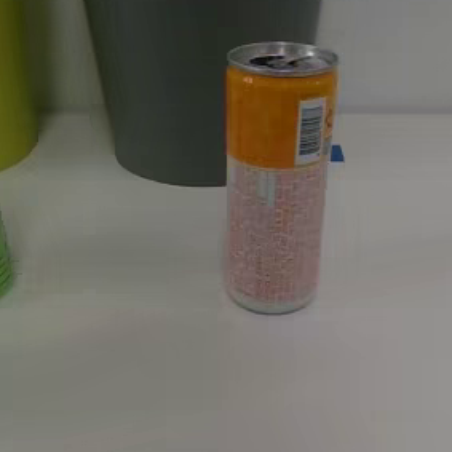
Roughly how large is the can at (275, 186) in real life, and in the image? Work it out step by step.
True size ≈ 13.9 cm
Edge pixels: (268, 312), (284, 41)
Apparent size = sqrt((284 - 268)^2 + (312 - 41)^2) = 271 px
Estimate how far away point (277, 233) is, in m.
0.316
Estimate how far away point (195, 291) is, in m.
0.367
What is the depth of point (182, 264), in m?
0.391
